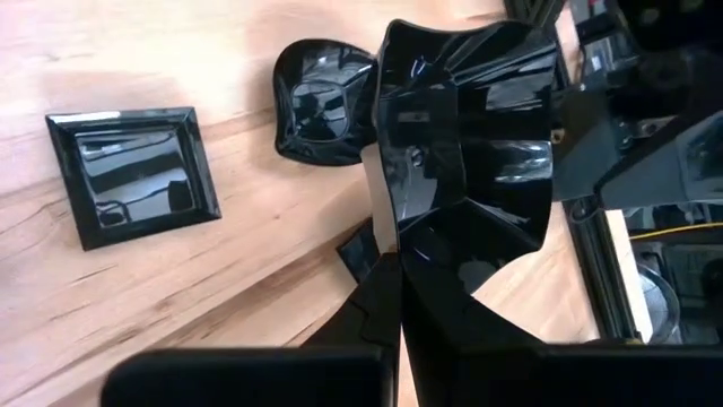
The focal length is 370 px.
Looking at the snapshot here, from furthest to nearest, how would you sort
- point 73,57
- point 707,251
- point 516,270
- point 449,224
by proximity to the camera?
point 707,251, point 516,270, point 73,57, point 449,224

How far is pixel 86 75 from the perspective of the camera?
18.1 cm

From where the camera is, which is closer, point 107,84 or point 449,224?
point 449,224

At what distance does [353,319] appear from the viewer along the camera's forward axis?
0.215ft

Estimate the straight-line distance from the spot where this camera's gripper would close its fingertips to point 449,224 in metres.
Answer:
0.025

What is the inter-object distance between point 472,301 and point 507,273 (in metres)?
0.344

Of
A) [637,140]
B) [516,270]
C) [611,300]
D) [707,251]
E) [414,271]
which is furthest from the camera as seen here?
[707,251]

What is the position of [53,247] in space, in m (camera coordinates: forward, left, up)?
(0.168, 0.146, -0.020)

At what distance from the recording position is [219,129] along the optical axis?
21.9cm

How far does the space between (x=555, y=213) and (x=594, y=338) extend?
0.191 meters

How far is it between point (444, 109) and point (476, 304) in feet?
0.224

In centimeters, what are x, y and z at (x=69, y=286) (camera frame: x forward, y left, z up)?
(17.0, 14.1, -3.9)

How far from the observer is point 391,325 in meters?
0.064

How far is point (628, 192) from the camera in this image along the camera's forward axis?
0.470 feet

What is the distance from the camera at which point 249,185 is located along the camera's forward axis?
22.7 centimetres

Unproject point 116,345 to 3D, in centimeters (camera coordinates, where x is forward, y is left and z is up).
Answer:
(17.9, 12.5, -7.0)

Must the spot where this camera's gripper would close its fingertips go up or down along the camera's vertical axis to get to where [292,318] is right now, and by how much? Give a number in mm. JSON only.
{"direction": "down", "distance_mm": 56}

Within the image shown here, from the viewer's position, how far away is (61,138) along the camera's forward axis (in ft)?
0.536

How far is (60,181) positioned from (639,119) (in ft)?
0.979

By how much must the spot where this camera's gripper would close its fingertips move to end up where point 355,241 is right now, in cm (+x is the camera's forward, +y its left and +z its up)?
(15.2, 1.9, -0.8)

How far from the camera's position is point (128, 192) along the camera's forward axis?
0.181m

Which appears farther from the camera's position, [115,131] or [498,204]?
[115,131]

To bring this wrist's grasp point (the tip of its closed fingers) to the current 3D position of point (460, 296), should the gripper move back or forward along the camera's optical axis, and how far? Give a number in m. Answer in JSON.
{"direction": "back", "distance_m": 0.034}

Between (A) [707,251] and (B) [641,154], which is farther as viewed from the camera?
(A) [707,251]

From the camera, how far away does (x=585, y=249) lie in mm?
482

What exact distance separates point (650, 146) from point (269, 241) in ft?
0.662

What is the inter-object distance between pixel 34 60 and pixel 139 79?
42 millimetres
